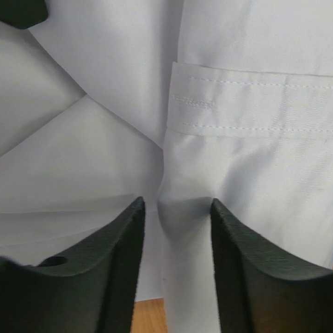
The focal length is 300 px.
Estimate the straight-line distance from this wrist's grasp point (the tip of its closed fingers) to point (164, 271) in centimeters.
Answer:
3.6

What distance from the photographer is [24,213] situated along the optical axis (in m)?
0.152

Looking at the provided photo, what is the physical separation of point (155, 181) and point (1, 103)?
0.082 m

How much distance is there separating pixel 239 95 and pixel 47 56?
87mm

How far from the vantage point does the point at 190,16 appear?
0.118 metres

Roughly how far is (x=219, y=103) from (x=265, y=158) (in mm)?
36

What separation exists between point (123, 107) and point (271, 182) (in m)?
0.078

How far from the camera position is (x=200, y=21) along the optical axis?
11.6cm

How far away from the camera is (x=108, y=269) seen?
0.239 ft

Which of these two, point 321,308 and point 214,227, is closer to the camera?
point 321,308

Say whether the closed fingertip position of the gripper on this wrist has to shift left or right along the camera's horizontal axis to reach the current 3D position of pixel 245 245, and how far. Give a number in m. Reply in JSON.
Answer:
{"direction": "right", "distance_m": 0.018}

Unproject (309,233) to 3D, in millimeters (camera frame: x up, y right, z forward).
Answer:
(-37, 80, 163)

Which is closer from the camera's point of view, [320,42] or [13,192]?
[320,42]

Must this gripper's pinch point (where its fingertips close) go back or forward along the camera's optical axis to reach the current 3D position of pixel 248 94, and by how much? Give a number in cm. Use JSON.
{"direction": "back", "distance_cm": 2.6}

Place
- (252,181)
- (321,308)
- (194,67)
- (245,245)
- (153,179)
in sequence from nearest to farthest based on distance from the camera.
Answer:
(321,308)
(245,245)
(194,67)
(252,181)
(153,179)

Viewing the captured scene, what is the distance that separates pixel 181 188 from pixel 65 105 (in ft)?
0.223

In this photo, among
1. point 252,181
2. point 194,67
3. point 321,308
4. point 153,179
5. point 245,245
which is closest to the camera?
point 321,308

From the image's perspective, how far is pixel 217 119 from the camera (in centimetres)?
12.5

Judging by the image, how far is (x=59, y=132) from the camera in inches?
5.67

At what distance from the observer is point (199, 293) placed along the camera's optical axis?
15.5 cm

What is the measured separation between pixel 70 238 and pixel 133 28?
4.33 inches

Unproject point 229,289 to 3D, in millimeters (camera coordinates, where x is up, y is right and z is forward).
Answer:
(-38, 20, 91)

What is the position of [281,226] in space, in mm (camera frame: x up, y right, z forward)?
(-32, 61, 155)

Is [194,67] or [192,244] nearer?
[194,67]

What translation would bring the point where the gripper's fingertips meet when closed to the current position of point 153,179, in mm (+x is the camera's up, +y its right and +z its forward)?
(13, -13, 12)

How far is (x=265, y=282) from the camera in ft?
0.182

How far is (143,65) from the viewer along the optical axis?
0.415 feet
